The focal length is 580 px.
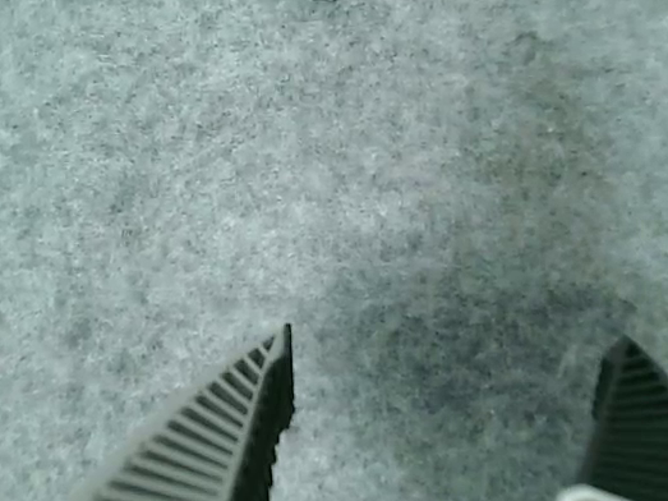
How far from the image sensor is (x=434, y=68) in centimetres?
13.8

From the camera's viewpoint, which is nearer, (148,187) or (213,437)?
(213,437)

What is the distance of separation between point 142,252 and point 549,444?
0.110 m

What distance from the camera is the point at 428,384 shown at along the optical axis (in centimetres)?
13.8

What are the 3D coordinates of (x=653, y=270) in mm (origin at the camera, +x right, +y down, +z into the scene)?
(74, 5, 134)

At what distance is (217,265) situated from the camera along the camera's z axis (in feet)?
0.481

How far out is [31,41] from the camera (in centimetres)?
15.9

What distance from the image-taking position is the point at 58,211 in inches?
5.99

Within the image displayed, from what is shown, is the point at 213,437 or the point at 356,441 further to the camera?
the point at 356,441

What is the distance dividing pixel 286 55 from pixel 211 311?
67 millimetres

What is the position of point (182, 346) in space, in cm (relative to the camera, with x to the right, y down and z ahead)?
(-3.8, 2.4, 14.7)

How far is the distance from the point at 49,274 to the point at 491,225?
0.112m

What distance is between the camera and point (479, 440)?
0.137 metres

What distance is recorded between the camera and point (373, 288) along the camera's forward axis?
5.53 inches

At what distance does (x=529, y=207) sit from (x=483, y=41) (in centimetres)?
4.1

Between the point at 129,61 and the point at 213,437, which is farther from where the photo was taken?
the point at 129,61

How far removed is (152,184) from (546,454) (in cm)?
11.6

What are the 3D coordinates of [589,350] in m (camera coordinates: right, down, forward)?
(0.060, 0.023, 0.136)

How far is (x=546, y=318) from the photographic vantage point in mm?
136

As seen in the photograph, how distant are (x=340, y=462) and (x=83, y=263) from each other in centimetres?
8.2

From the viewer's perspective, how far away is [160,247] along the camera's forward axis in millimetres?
148
